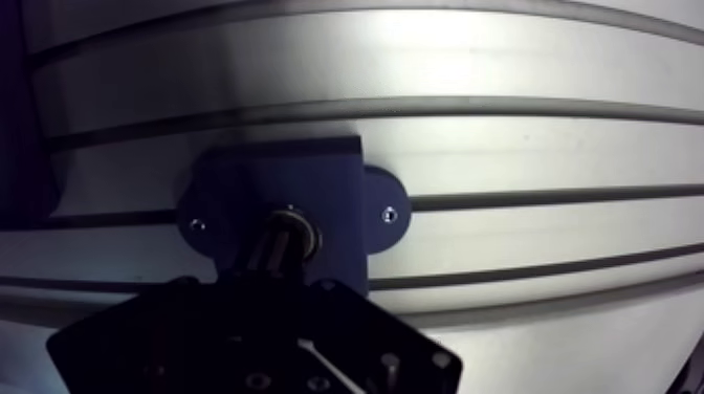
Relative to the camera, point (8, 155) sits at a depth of 16.1 cm.
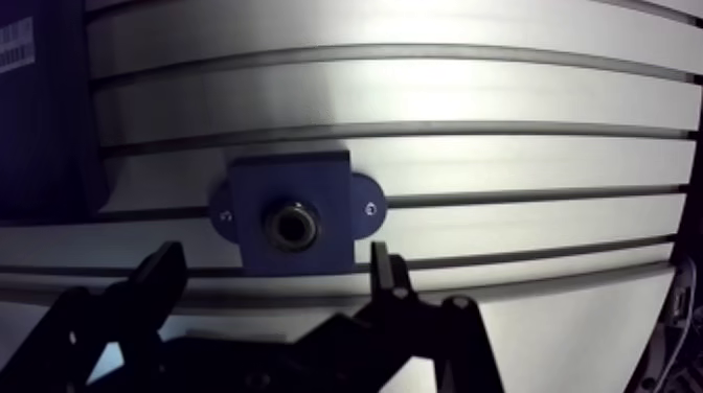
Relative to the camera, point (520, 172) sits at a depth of 26.2 cm.
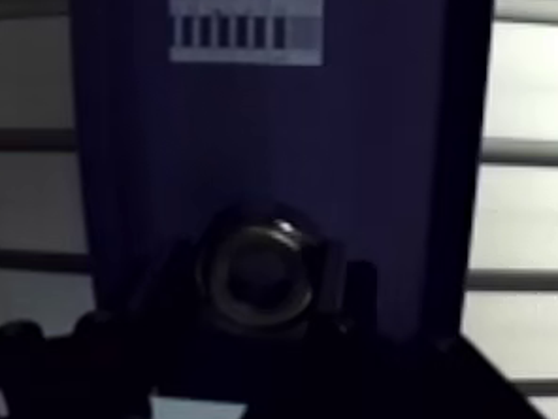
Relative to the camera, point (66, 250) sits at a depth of 27.3 cm.
